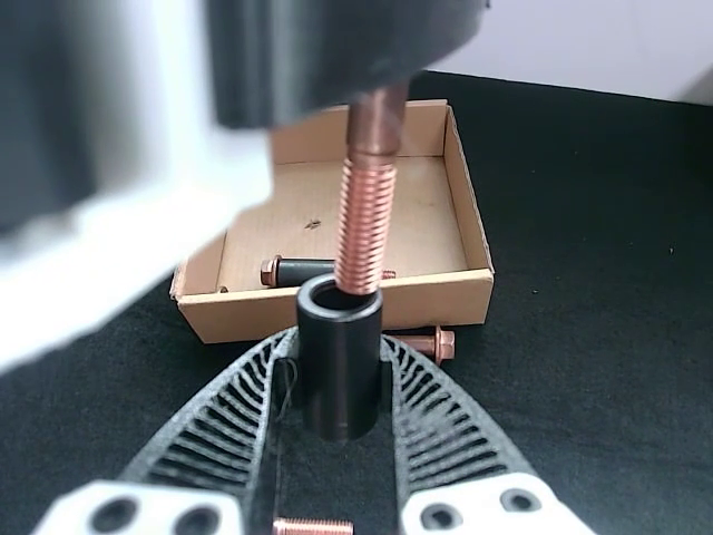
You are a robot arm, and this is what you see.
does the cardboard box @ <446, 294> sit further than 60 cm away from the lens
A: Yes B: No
B: No

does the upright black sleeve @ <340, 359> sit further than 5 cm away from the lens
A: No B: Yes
B: Yes

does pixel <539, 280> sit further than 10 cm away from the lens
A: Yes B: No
A: Yes

